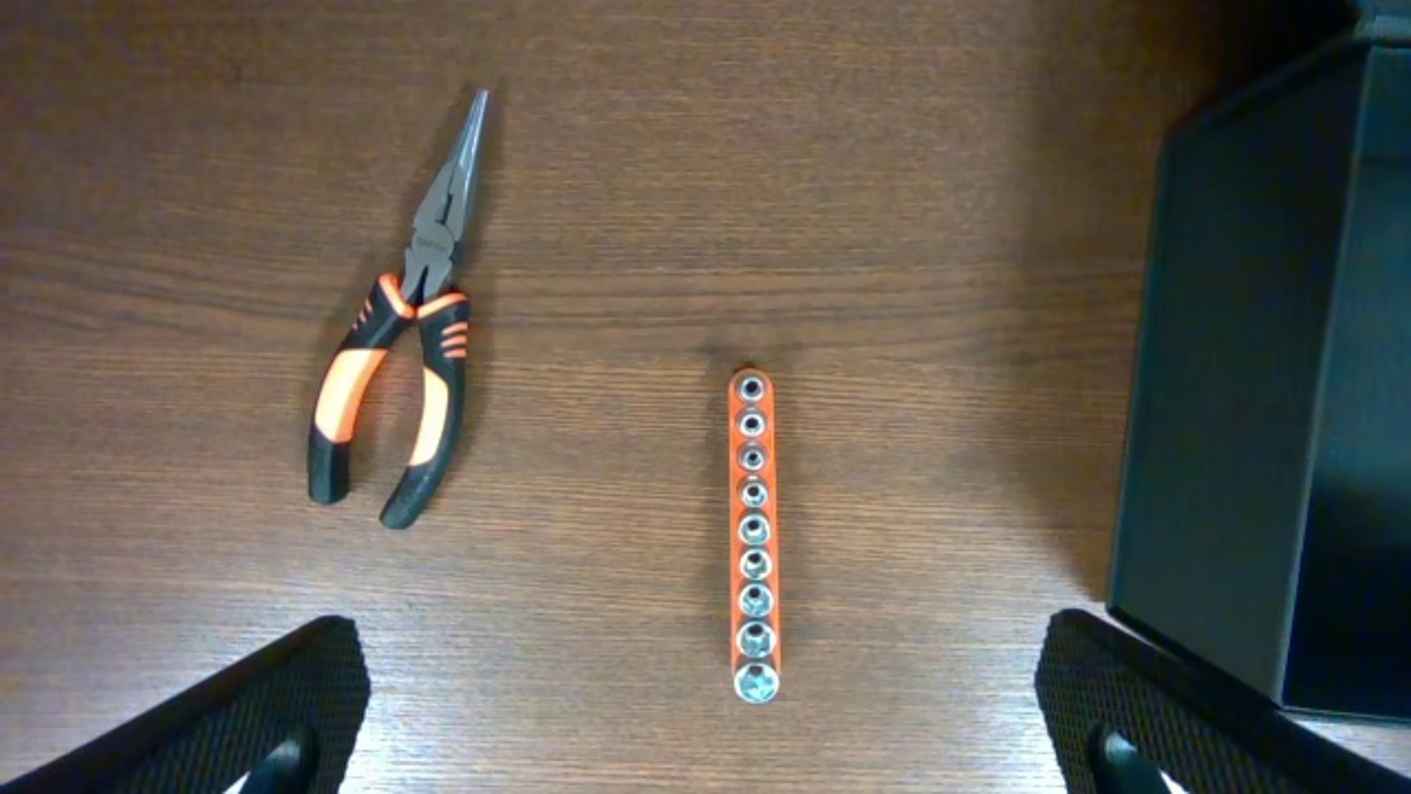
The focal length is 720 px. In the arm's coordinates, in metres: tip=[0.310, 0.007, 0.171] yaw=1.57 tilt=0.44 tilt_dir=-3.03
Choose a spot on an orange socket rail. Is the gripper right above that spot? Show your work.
Orange socket rail: at (752, 530)
Where the gripper would land: (728, 478)
Error right in the picture ≈ 0.009 m
Error up in the picture ≈ -0.019 m
Picture right, in the arm's axes = (cos(yaw), sin(yaw)) = (cos(1.57), sin(1.57)) = (0.001, 1.000)
Picture up, in the arm's axes = (-sin(yaw), cos(yaw)) = (-1.000, 0.001)
Move = error right × picture right + error up × picture up = 0.009 × (0.001, 1.000) + (-0.019) × (-1.000, 0.001) = (0.019, 0.009) m
New position = tip + move = (0.310, 0.007) + (0.019, 0.009) = (0.329, 0.016) m
Length of the move = √(0.019² + 0.009²) = 0.021 m
Lined up (within 0.02 m)? 0.021 ≥ 0.02, so no
